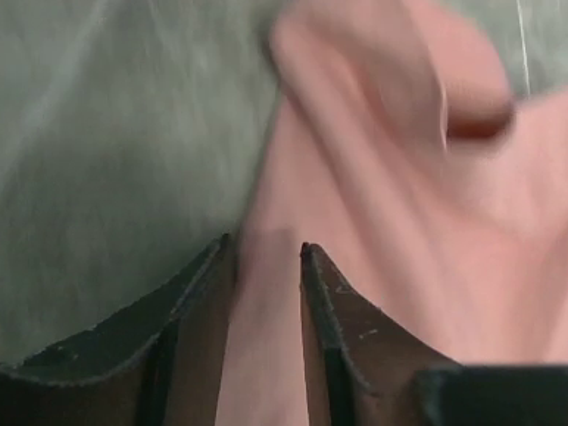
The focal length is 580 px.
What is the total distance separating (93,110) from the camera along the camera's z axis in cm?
13.0

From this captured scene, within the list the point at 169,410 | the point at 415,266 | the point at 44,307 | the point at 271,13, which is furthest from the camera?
the point at 415,266

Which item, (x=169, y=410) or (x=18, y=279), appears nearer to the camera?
(x=169, y=410)

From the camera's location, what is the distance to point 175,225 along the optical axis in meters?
0.15

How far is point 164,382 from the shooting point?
0.08 metres

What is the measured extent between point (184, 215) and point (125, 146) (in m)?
0.02

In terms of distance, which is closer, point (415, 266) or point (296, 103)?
point (296, 103)

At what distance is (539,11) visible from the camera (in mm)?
225

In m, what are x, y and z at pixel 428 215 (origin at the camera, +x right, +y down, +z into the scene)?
(0.047, 0.001, 0.189)

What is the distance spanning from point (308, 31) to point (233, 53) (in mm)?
21

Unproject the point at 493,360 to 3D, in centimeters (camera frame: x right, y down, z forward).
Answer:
(8.1, 5.7, 22.4)

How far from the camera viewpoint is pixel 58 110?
125 millimetres

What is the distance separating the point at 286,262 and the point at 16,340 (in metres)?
0.07

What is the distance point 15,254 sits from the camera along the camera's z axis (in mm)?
125

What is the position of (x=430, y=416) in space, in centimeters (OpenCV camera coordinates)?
(0.8, 1.2, 3.3)

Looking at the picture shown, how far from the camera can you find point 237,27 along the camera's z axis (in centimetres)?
14.8

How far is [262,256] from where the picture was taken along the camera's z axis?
0.16 metres

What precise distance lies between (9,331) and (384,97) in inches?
4.17

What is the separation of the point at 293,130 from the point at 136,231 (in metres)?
0.05

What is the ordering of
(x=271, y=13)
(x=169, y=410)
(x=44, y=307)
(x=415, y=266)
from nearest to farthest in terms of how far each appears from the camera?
(x=169, y=410) → (x=44, y=307) → (x=271, y=13) → (x=415, y=266)

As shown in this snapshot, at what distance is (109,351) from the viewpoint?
79 millimetres
